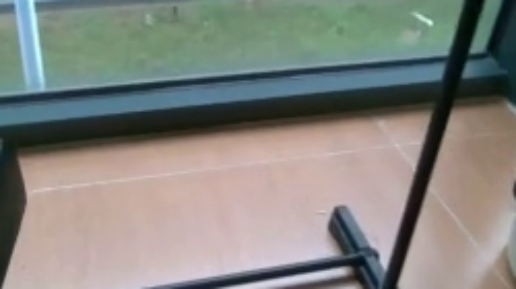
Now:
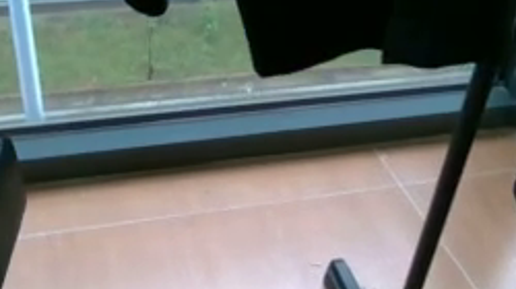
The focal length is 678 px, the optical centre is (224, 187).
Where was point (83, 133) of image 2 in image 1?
[103, 97]
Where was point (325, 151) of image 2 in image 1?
[326, 116]
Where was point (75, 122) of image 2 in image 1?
[86, 89]
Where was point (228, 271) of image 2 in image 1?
[240, 218]
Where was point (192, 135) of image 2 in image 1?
[204, 99]
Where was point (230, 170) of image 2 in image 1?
[239, 132]
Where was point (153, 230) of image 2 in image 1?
[170, 184]
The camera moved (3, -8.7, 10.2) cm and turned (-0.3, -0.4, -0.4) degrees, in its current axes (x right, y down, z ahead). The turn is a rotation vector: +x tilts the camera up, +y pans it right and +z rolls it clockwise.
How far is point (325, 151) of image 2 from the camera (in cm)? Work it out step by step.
Same point in image 1: (326, 116)
Lens distortion: small
With the camera's turn undone = (326, 116) rotated by (0.3, 0.4, 0.4) degrees = (331, 113)
Shift in y = 113 - 151 = -38 px
Pixels from centre = 113 - 187 = -74 px
Depth = (focal length * move down - pixels from centre * move ahead) / shift = (678 * (-8.7) - (-74) * 10.2) / (-38) = (-5898.6 - (-754.8)) / (-38) = -5143.8 / (-38) = 135.4 cm
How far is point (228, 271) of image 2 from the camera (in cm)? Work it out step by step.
Same point in image 1: (240, 218)
Lens distortion: small
With the camera's turn undone = (240, 218) rotated by (0.3, 0.4, 0.4) degrees = (245, 215)
Shift in y = 215 - 271 = -56 px
Pixels from centre = 215 - 187 = 28 px
Depth = (focal length * move down - pixels from centre * move ahead) / shift = (678 * (-8.7) - 28 * 10.2) / (-56) = (-5898.6 - 285.6) / (-56) = -6184.2 / (-56) = 110.4 cm
